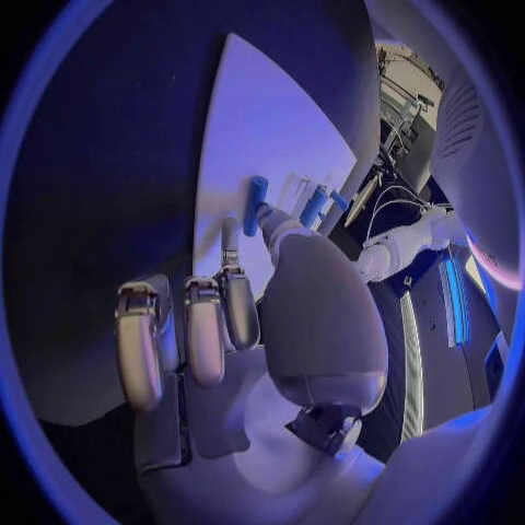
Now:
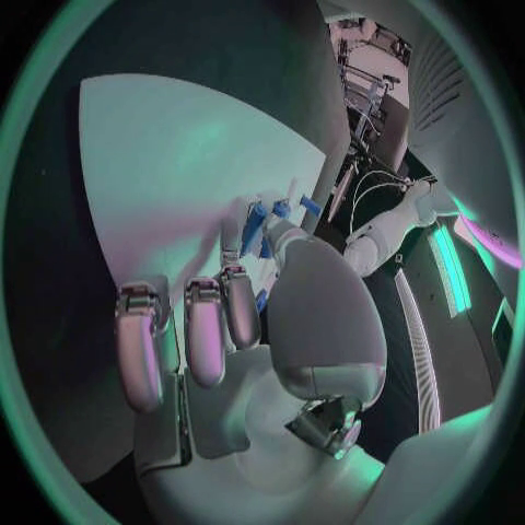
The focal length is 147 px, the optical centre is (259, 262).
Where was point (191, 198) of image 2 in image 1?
[266, 159]
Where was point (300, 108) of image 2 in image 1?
[346, 115]
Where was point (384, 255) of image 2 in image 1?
[396, 265]
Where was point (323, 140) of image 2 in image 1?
[356, 144]
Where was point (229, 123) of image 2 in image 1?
[301, 112]
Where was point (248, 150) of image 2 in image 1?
[308, 137]
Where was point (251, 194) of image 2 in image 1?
[300, 173]
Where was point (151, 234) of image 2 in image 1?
[233, 174]
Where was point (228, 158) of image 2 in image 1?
[294, 138]
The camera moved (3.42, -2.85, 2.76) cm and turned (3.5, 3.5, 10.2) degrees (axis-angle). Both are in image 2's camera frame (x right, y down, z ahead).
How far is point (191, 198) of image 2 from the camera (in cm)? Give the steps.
In image 1: (266, 159)
Lens distortion: too large to triangulate
Depth by eye ≈ 9.3 cm
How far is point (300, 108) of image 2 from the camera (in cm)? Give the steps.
In image 1: (346, 115)
Lens distortion: too large to triangulate
Depth by eye ≈ 13.5 cm
